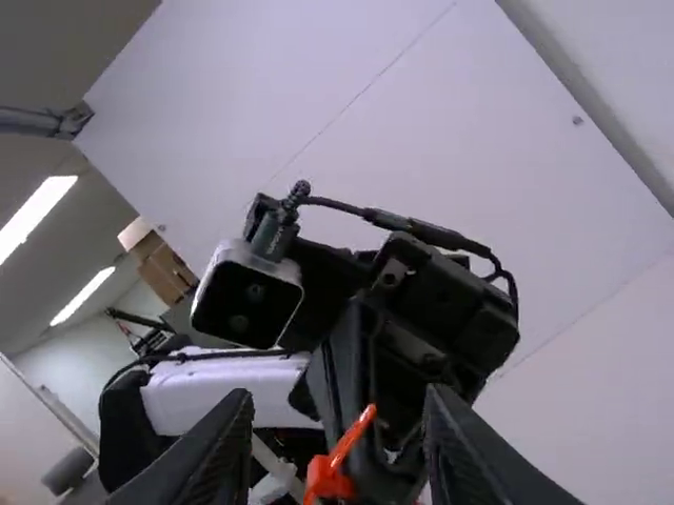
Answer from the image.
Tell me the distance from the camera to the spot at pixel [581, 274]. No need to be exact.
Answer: About 78 centimeters.
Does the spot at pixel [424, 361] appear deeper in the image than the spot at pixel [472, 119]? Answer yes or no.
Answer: No.
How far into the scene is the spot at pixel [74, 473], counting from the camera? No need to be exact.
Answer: About 247 centimeters.
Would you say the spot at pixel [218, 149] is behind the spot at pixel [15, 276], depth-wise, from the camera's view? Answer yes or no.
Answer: No.
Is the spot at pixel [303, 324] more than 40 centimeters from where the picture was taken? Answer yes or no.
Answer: No.
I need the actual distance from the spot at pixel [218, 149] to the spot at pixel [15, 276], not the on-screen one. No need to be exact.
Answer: About 348 centimeters.
